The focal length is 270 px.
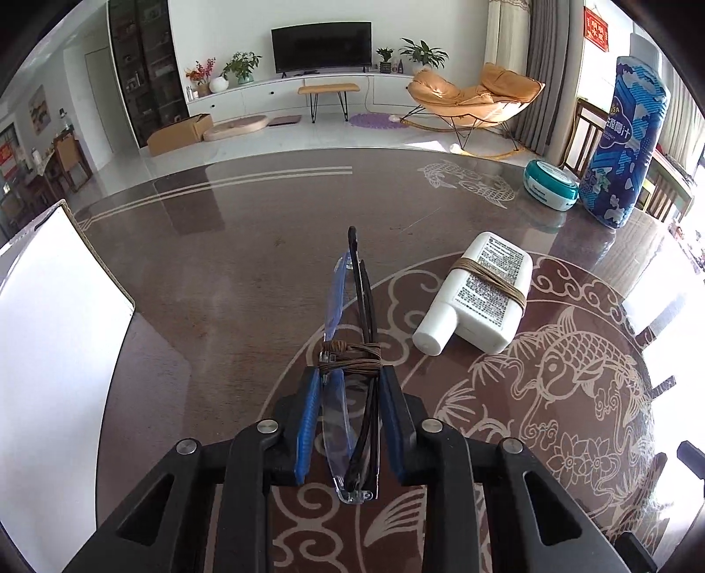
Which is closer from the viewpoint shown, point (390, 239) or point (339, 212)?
point (390, 239)

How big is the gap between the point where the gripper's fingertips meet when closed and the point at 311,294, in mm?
58

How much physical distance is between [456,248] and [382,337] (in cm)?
9.5

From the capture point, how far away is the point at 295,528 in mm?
89

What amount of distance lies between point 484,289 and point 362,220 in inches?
4.30

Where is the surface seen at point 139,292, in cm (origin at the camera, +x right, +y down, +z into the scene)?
(-16.5, -1.1, 17.1)

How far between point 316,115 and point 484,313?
252.1cm

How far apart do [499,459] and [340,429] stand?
0.244 feet

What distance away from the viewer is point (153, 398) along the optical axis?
4.85 inches

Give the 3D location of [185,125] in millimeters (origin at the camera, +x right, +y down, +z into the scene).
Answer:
(-1430, -1620, 1717)

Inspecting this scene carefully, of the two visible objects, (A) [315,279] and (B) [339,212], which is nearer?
(A) [315,279]

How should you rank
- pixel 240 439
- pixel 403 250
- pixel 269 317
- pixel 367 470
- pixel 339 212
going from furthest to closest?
pixel 339 212 → pixel 403 250 → pixel 269 317 → pixel 367 470 → pixel 240 439

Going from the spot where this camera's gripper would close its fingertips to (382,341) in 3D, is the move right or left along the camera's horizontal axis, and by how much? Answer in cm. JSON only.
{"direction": "right", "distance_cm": 2.0}

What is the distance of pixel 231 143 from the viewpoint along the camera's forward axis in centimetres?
173.1

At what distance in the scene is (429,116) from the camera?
1552 mm

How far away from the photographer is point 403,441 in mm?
73

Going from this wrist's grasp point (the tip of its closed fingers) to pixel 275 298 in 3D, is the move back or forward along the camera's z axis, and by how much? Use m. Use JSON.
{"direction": "forward", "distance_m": 0.033}

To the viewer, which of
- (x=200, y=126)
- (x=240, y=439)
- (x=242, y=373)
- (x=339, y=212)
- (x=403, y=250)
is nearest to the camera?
(x=240, y=439)

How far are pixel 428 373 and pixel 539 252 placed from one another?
0.158m

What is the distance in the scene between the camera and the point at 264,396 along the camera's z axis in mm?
127

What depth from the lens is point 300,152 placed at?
29.6cm

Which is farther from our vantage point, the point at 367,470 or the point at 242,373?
the point at 242,373

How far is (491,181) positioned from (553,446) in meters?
0.272

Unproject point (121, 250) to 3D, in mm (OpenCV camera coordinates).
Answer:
(-233, -58, 207)

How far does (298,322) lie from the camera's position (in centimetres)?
15.2

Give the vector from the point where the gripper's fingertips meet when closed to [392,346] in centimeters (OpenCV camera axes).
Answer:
(2.5, -1.3, 1.1)

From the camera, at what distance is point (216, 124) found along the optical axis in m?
2.008
